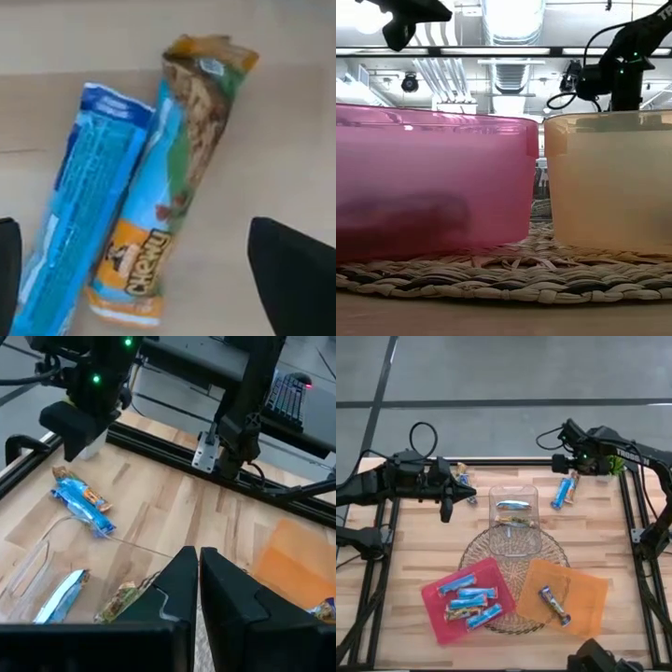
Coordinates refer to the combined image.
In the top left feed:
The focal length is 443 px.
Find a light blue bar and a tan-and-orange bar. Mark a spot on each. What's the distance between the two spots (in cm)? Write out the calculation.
Light blue bar: at (74, 224), depth: about 19.1 cm
Tan-and-orange bar: at (168, 183), depth: about 18.1 cm
Offset in the image plane: about 4.3 cm
Depth offset = 19.1 - 18.1 = 1.0 cm
Straight-line distance = sqrt(offset in the image plane^2 + depth offset^2) = sqrt(4.3^2 + 1.0^2) = 4.4 cm
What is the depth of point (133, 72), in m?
0.20
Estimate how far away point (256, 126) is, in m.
0.20
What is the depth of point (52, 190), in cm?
21.0
